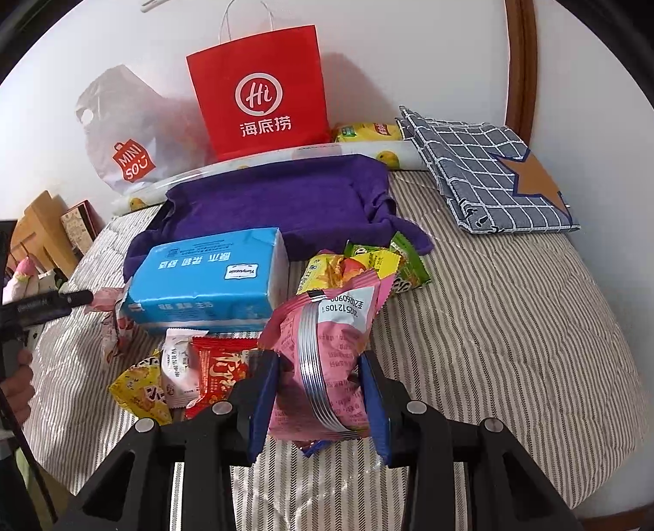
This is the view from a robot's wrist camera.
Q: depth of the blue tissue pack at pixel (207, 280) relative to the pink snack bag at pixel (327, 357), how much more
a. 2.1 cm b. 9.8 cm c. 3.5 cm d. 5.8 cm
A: b.
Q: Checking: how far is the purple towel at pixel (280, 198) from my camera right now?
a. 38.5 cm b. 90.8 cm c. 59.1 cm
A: a.
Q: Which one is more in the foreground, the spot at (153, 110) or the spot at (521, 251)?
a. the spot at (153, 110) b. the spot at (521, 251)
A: b.
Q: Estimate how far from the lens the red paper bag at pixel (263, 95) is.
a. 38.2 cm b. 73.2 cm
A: a.
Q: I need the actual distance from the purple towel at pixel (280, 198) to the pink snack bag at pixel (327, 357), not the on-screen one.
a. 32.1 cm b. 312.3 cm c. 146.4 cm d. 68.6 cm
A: a.
